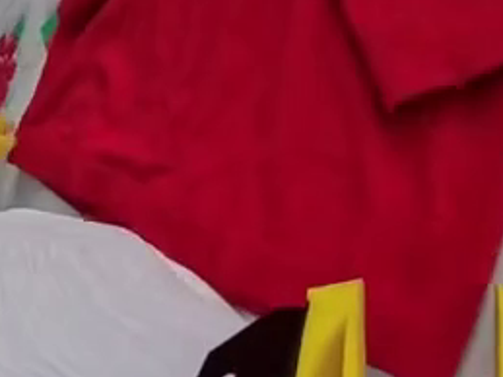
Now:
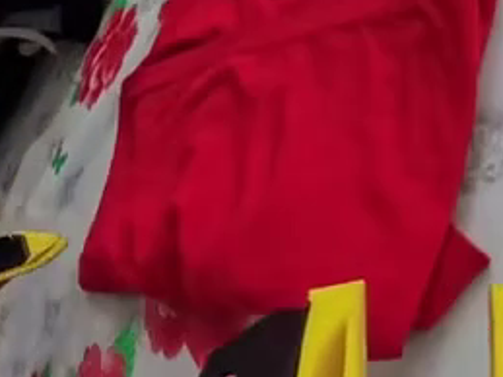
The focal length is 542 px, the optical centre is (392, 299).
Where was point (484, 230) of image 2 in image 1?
out of view
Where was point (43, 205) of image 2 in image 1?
out of view
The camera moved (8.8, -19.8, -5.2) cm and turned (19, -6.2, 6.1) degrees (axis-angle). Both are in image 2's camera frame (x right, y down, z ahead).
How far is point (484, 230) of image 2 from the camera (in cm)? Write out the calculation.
Same point in image 1: out of view, so can't triangulate
Depth ≈ 32.7 cm
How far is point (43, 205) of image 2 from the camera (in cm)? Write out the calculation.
Same point in image 1: out of view, so can't triangulate
Depth ≈ 81.2 cm
